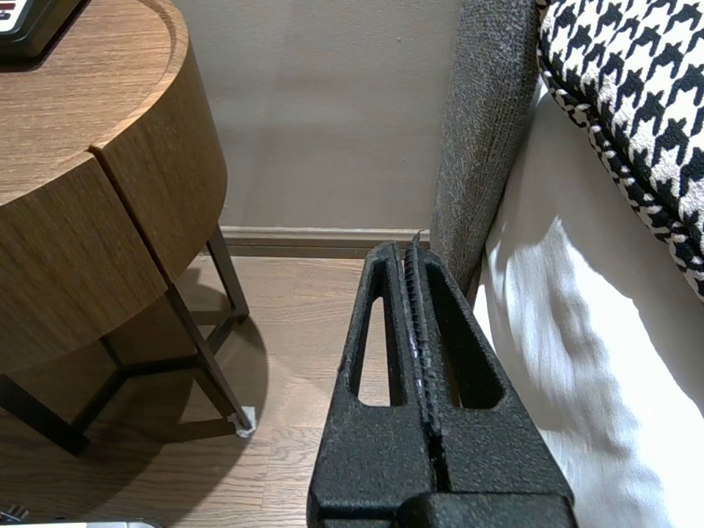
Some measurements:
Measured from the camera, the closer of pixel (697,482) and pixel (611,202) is pixel (697,482).
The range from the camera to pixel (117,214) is fifteen inches.
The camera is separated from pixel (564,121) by seventeen inches.
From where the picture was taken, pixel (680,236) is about eleven inches away.
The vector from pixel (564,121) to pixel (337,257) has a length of thirty-five inches.
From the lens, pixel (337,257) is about fifty inches away.
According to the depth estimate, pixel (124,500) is thirty-four inches from the camera.
